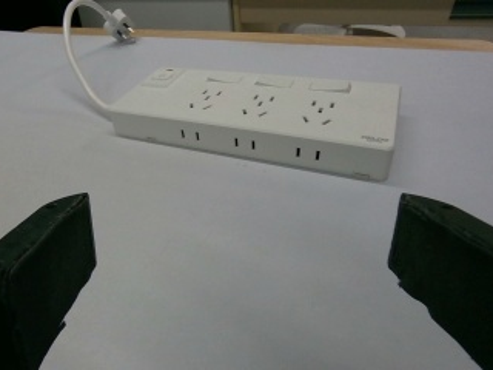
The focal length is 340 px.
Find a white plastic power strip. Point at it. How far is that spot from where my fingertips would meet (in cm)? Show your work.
Where the fingertips would meet: at (236, 204), depth ≈ 11.2 cm
White plastic power strip: at (313, 124), depth ≈ 22.1 cm
Forward = object depth - fingertip depth = 22.1 - 11.2 = 10.9 cm
Right of the fingertips ≈ 5.9 cm
Down from the fingertips ≈ -4.7 cm
Total distance = √(forward² + right² + down²) = √(10.9² + 5.9² + (-4.7)²) = 13.3 cm
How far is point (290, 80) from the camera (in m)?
0.270
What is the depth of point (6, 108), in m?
0.359
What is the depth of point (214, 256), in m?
0.179
